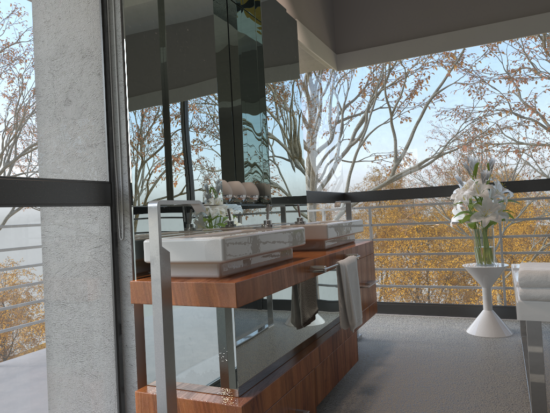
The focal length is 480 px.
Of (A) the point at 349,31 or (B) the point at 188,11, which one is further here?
(A) the point at 349,31

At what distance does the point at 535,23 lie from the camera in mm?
3632

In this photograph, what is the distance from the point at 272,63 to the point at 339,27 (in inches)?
63.6

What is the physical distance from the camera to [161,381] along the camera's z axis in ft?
4.93

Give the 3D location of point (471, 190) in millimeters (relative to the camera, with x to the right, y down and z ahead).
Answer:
(1346, -80, 3266)

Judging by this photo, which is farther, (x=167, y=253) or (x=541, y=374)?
(x=541, y=374)

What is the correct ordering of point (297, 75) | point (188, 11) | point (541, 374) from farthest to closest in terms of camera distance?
point (297, 75) > point (188, 11) > point (541, 374)

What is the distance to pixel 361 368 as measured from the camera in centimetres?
277

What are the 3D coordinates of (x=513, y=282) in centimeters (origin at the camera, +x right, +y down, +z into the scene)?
(124, 42, 248)

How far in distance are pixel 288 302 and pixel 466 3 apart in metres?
3.11

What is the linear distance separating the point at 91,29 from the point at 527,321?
215 inches

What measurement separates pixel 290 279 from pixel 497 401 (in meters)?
1.17

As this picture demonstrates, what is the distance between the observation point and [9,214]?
1944 centimetres

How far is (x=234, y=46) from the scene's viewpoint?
297 centimetres

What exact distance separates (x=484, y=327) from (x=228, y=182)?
209 centimetres

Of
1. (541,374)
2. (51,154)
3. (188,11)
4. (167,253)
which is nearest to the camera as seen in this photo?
(167,253)

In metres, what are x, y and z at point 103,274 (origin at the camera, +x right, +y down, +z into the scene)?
(-1.87, 0.79, 5.19)

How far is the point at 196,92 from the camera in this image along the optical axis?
2213 mm

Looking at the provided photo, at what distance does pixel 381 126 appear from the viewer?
6439mm

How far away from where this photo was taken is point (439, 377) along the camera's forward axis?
8.39ft

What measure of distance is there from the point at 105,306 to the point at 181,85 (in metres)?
3.68

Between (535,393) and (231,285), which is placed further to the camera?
(535,393)

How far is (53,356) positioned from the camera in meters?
4.97
